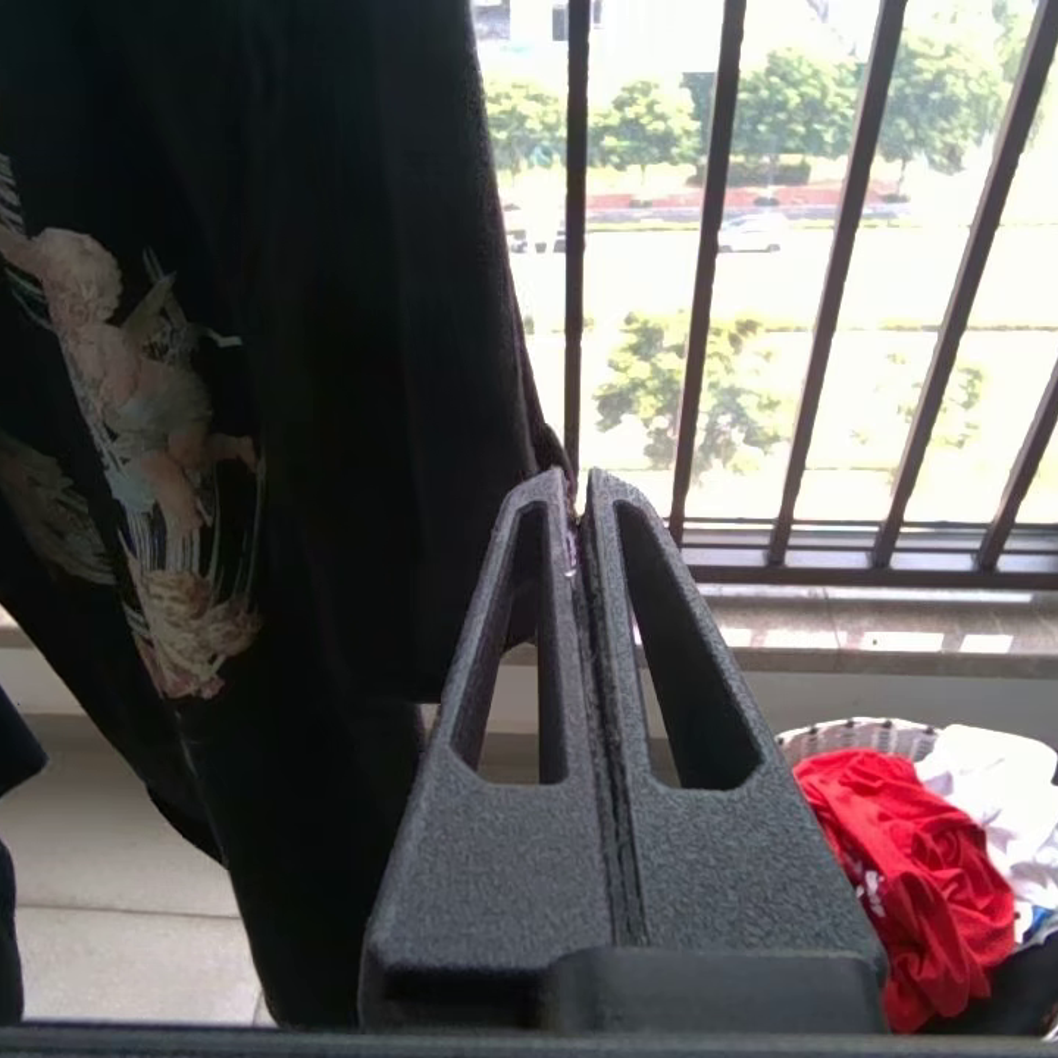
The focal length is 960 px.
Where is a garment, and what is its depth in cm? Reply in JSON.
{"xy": [902, 839], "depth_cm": 80.4}
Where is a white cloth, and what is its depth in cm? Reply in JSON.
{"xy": [988, 769], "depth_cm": 90.3}
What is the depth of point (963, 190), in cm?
87.1
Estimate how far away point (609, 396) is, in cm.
106.4
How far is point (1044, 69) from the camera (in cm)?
78.3
